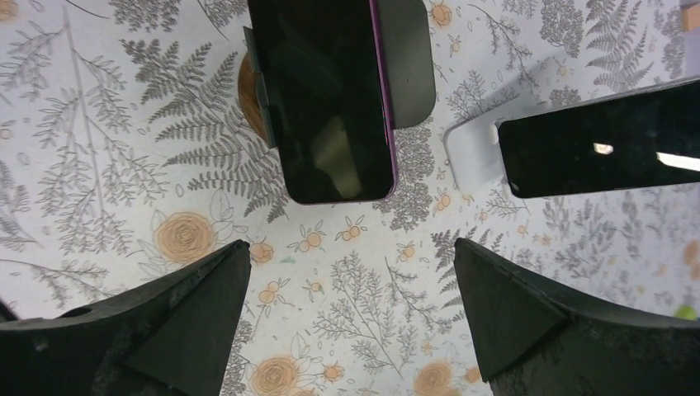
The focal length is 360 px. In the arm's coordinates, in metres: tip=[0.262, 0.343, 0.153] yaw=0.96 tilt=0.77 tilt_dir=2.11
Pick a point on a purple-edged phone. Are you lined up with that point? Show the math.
Purple-edged phone: at (330, 99)
Where the gripper would land if lowered straight down: (284, 193)
Error right in the image: about 0.009 m
Error up in the image: about 0.065 m
Image right, in the arm's axes = (cos(yaw), sin(yaw)) = (cos(0.96), sin(0.96)) = (0.574, 0.819)
Image up, in the arm's axes = (-sin(yaw), cos(yaw)) = (-0.819, 0.574)
Move = error right * image right + error up * image up = 0.009 * (0.574, 0.819) + 0.065 * (-0.819, 0.574) = (-0.048, 0.045) m
New position = tip + move = (0.262, 0.343) + (-0.048, 0.045) = (0.214, 0.388) m
Distance to move = sqrt((-0.048)^2 + 0.045^2) = 0.066 m
Lined up (within 0.02 m)? 0.066 >= 0.02, so no
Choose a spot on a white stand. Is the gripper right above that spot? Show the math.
White stand: at (471, 153)
Where the gripper would land if lowered straight down: (284, 193)
Error right in the image: about 0.175 m
Error up in the image: about 0.029 m
Image right, in the arm's axes = (cos(yaw), sin(yaw)) = (cos(0.96), sin(0.96)) = (0.574, 0.819)
Image up, in the arm's axes = (-sin(yaw), cos(yaw)) = (-0.819, 0.574)
Move = error right * image right + error up * image up = 0.175 * (0.574, 0.819) + 0.029 * (-0.819, 0.574) = (0.077, 0.160) m
New position = tip + move = (0.262, 0.343) + (0.077, 0.160) = (0.339, 0.503) m
Distance to move = sqrt(0.077^2 + 0.160^2) = 0.178 m
Lined up (within 0.02 m)? 0.178 >= 0.02, so no
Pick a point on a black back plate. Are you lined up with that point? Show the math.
Black back plate: at (409, 58)
Where the gripper would land if lowered straight down: (284, 193)
Error right in the image: about 0.044 m
Error up in the image: about 0.084 m
Image right, in the arm's axes = (cos(yaw), sin(yaw)) = (cos(0.96), sin(0.96)) = (0.574, 0.819)
Image up, in the arm's axes = (-sin(yaw), cos(yaw)) = (-0.819, 0.574)
Move = error right * image right + error up * image up = 0.044 * (0.574, 0.819) + 0.084 * (-0.819, 0.574) = (-0.044, 0.084) m
New position = tip + move = (0.262, 0.343) + (-0.044, 0.084) = (0.218, 0.427) m
Distance to move = sqrt((-0.044)^2 + 0.084^2) = 0.095 m
Lined up (within 0.02 m)? 0.095 >= 0.02, so no
